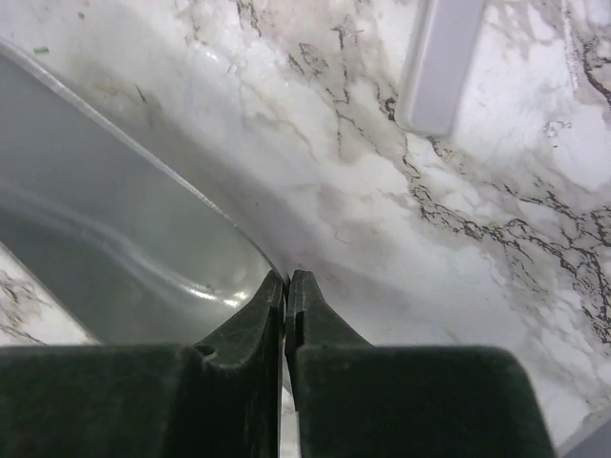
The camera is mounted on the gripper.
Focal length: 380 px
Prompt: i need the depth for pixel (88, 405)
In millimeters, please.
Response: 31 mm

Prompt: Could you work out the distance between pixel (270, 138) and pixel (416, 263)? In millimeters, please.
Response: 83 mm

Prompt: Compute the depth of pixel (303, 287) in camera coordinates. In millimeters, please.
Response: 120 mm

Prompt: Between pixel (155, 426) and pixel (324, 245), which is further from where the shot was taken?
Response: Pixel (324, 245)

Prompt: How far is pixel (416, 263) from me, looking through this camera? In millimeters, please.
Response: 165 mm

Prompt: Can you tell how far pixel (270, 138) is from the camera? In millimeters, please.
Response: 158 mm

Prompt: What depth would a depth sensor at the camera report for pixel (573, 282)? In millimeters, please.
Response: 156 mm

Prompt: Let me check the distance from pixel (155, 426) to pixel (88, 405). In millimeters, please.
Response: 6 mm

